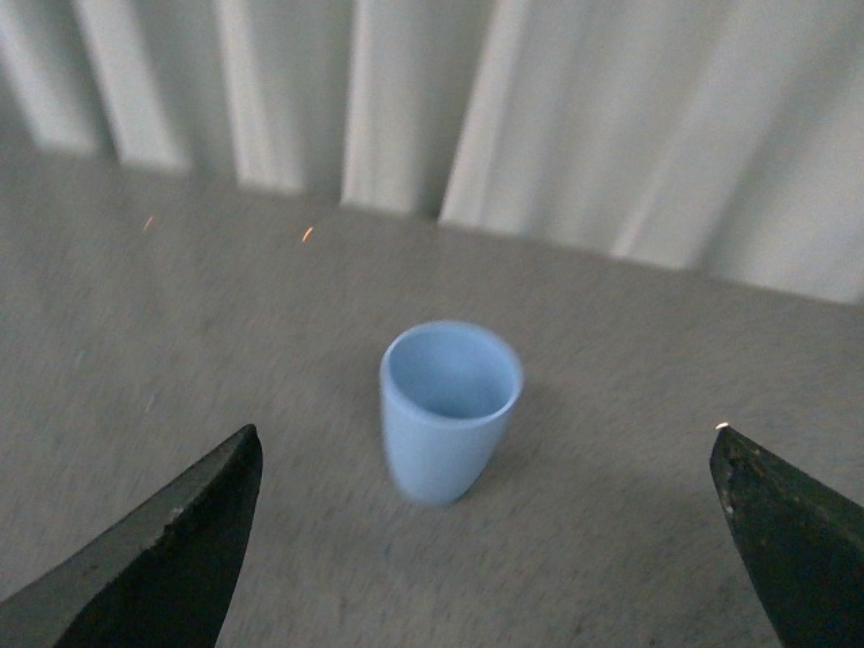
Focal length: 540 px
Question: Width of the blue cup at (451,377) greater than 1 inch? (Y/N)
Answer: Y

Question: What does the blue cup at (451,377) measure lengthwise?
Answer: Roughly 11.4 centimeters

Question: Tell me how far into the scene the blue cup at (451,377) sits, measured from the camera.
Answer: Roughly 35.5 centimeters

